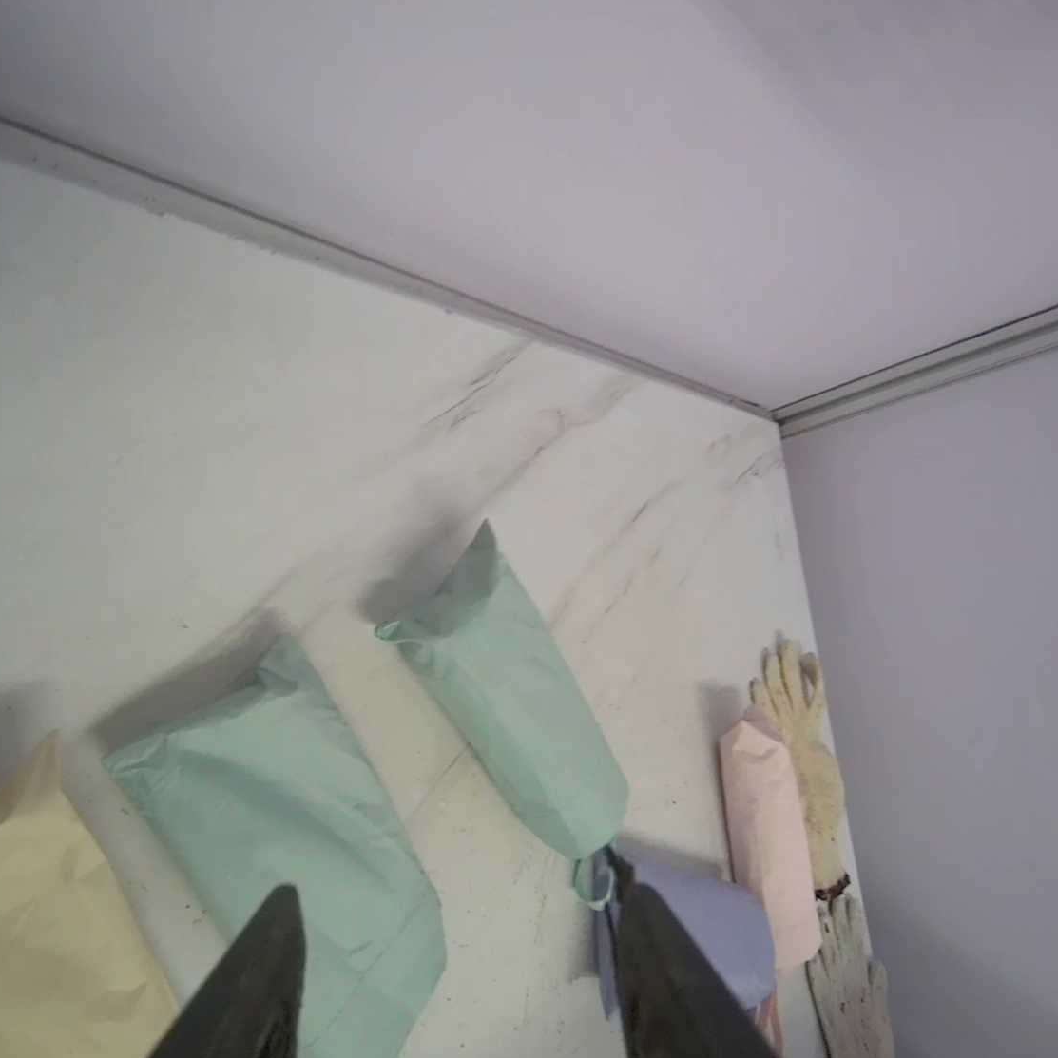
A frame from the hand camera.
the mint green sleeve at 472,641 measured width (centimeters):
6.6
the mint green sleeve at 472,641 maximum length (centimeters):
16.8
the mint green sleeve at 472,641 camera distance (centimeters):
32.0
